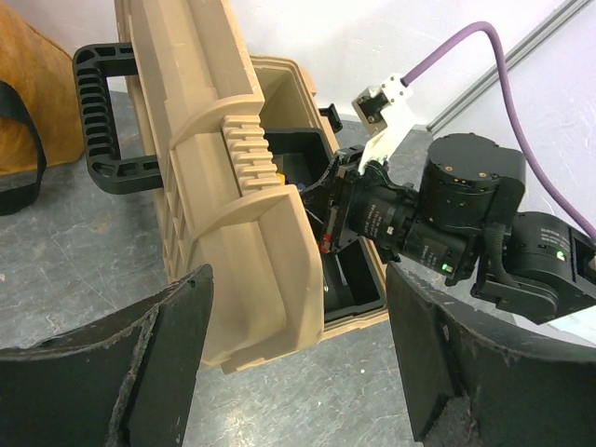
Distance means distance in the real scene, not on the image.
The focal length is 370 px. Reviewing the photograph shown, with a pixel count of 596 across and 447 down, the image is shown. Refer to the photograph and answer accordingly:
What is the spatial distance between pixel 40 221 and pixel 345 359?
504 mm

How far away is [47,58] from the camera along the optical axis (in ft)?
1.38

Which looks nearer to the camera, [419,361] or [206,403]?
[419,361]

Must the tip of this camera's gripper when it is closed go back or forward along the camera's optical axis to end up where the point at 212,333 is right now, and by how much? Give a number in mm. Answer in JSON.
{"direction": "forward", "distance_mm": 28}

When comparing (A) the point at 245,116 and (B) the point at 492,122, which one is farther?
(B) the point at 492,122

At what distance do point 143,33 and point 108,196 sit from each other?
36.8 cm

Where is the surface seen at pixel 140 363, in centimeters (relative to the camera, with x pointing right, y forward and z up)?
(-3.8, 8.3, -3.2)

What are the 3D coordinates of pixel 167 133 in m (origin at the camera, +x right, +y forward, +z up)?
(-0.083, 0.220, 0.055)

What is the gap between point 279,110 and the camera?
2.127ft

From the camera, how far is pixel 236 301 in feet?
0.55

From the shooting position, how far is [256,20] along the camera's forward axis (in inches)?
24.55

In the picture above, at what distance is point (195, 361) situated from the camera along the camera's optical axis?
124 millimetres

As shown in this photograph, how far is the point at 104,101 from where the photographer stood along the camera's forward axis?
0.30 m

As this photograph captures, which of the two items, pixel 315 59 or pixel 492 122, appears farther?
pixel 492 122

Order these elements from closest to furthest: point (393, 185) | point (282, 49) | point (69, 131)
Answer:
point (393, 185), point (69, 131), point (282, 49)

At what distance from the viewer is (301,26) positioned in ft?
2.15

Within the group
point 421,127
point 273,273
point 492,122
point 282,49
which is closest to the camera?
point 273,273

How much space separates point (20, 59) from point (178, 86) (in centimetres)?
27.0

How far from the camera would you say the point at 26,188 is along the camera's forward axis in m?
0.48

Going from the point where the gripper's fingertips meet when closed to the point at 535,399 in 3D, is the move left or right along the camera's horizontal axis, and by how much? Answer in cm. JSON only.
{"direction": "right", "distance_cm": 3.8}

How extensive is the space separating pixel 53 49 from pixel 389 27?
57.1 cm

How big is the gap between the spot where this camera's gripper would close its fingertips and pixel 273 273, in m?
0.03

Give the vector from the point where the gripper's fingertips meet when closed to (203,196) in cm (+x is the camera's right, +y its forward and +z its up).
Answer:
(-4.9, 3.5, 3.4)

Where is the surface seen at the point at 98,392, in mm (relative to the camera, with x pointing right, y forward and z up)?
(-38, 67, -31)

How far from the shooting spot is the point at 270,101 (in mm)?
661

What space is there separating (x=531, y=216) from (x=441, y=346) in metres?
0.27

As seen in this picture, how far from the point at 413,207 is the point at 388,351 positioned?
1.390ft
